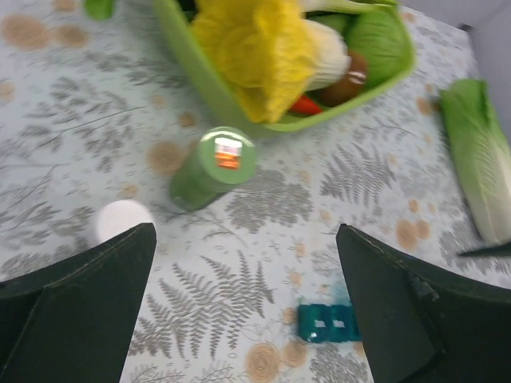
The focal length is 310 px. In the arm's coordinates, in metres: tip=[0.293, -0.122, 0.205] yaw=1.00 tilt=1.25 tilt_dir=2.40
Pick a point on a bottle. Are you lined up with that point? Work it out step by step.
Bottle: pixel (220, 163)
Spot straight below the gripper: (160, 267)
Error right in the image ≈ 0.015 m
Error up in the image ≈ 0.069 m
Image right, in the arm's axes = (cos(yaw), sin(yaw)) = (cos(1.00), sin(1.00)) = (0.540, 0.841)
Image up, in the arm's axes = (-sin(yaw), cos(yaw)) = (-0.841, 0.540)
Move = error right * image right + error up * image up = 0.015 * (0.540, 0.841) + 0.069 * (-0.841, 0.540) = (-0.050, 0.050) m
New position = tip + move = (0.293, -0.122) + (-0.050, 0.050) = (0.243, -0.072) m
Length of the move = sqrt((-0.050)^2 + 0.050^2) = 0.071 m
Lined up (within 0.02 m)? 0.071 >= 0.02, so no
